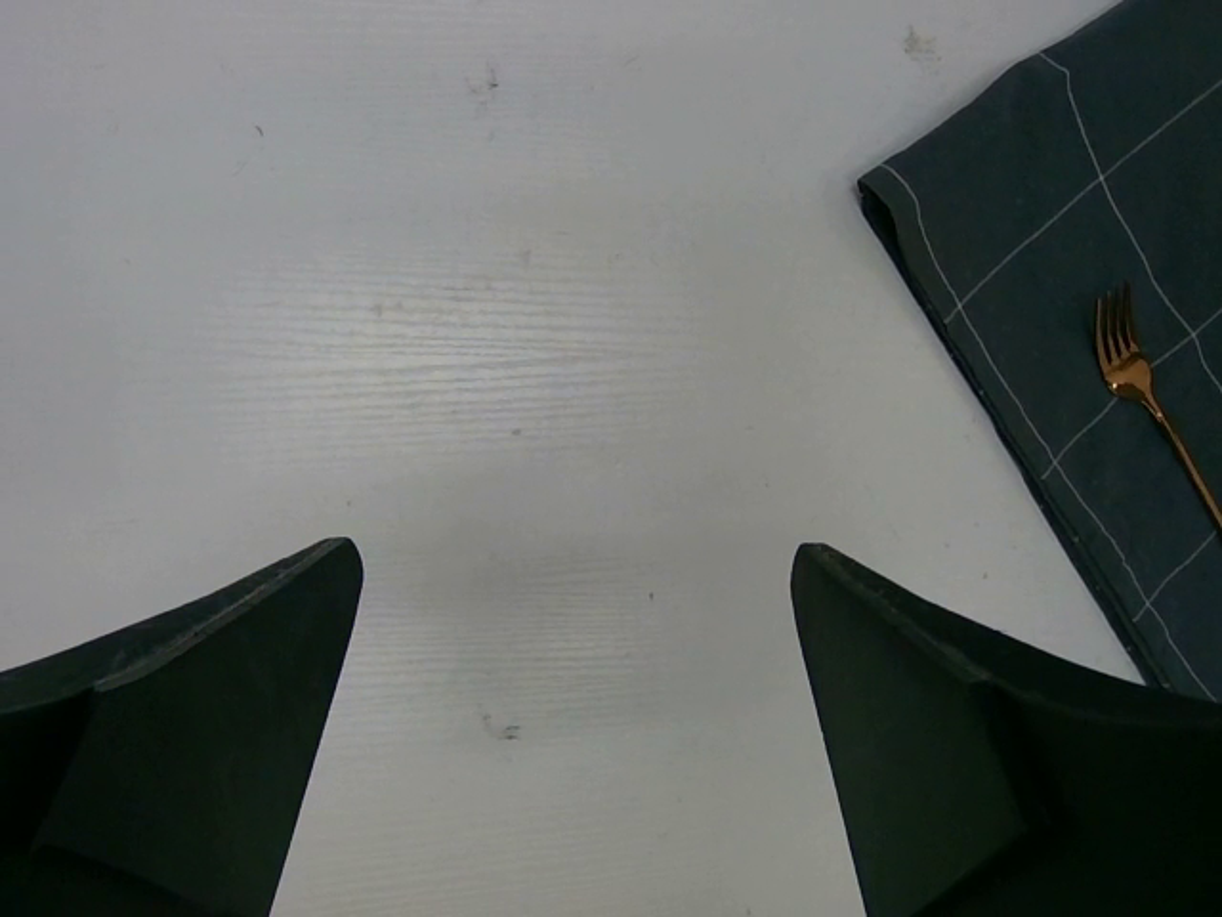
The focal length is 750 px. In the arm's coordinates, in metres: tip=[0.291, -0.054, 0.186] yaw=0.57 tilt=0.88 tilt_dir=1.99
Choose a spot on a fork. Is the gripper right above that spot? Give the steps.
Fork: at (1146, 402)
Going straight down, the gripper lands at: (522, 506)
Gap right in the image ≈ 0.295 m
Gap up in the image ≈ 0.049 m
Image right, in the arm's axes = (cos(yaw), sin(yaw)) = (cos(0.57), sin(0.57)) = (0.842, 0.540)
Image up, in the arm's axes = (-sin(yaw), cos(yaw)) = (-0.540, 0.842)
Move = gap right · image right + gap up · image up = 0.295 · (0.842, 0.540) + 0.049 · (-0.540, 0.842) = (0.222, 0.201) m
Goal = tip + move = (0.291, -0.054) + (0.222, 0.201) = (0.513, 0.147) m
Length of the move = √(0.222² + 0.201²) = 0.299 m
Lined up (within 0.02 m)? 0.299 ≥ 0.02, so no
